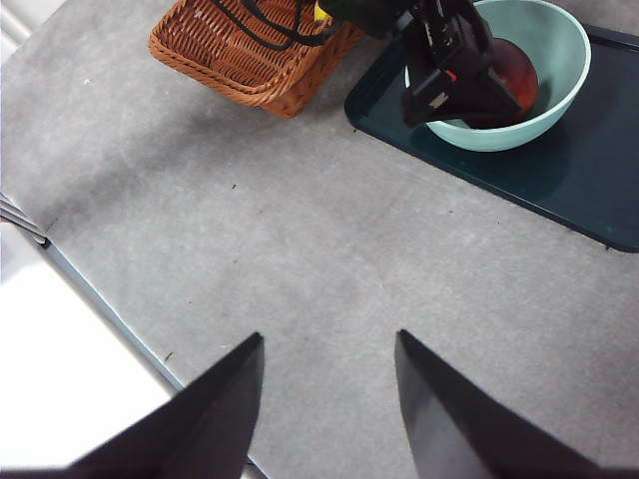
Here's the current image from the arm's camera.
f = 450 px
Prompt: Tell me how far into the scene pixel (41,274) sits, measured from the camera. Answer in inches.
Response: 17.4 in

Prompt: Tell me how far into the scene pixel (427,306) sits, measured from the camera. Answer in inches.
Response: 12.3 in

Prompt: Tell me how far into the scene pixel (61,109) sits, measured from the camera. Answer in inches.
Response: 21.6 in

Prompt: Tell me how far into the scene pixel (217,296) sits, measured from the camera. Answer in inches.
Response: 14.5 in

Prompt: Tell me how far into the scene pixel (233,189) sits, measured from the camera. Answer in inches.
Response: 16.2 in

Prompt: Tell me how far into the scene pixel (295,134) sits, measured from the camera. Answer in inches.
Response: 16.4 in

